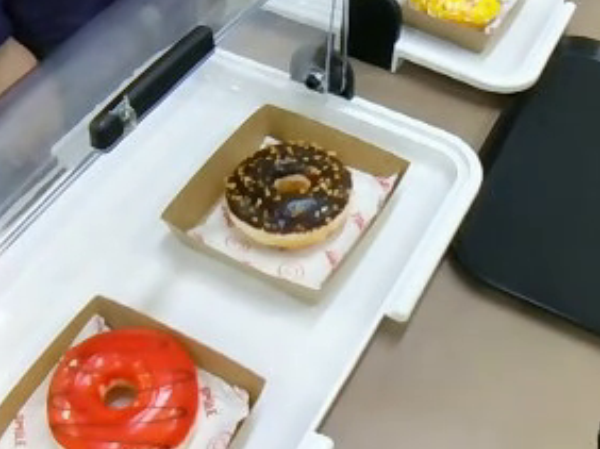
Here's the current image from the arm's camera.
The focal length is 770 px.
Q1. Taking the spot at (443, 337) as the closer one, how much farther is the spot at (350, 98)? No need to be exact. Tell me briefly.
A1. Something like 11 centimeters.

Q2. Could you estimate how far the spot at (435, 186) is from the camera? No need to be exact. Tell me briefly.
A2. 59 centimeters from the camera.

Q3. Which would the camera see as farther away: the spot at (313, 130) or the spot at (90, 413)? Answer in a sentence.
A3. The spot at (313, 130) is further away.

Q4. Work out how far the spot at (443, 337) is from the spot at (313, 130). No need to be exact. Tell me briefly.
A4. About 19 centimeters, straight-line.

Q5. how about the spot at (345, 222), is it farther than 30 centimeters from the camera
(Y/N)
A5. Y

